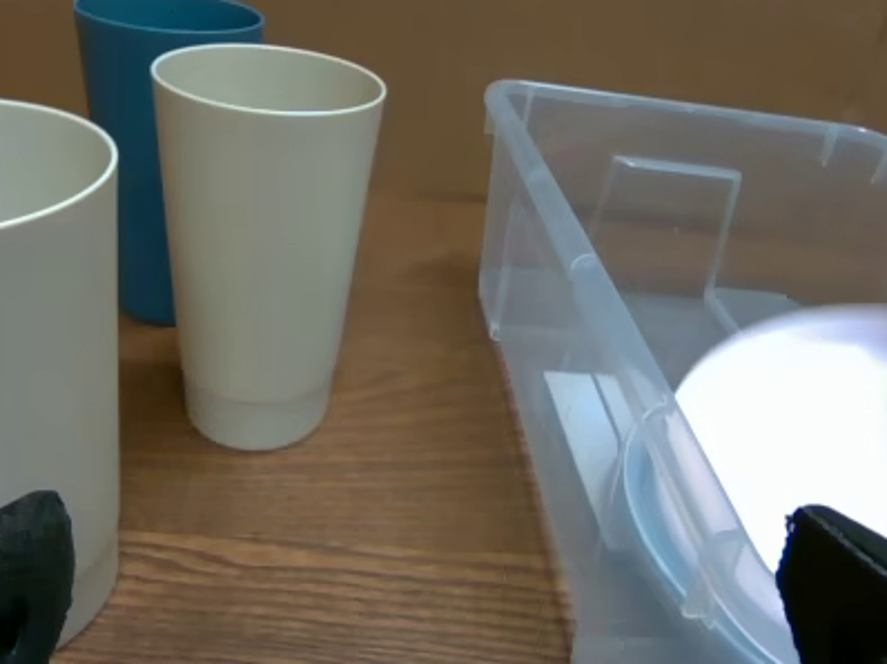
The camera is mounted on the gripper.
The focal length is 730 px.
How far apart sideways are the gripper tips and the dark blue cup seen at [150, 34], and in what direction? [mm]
123 millimetres to the left, approximately.
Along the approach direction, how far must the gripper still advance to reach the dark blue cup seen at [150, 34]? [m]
0.256 metres.
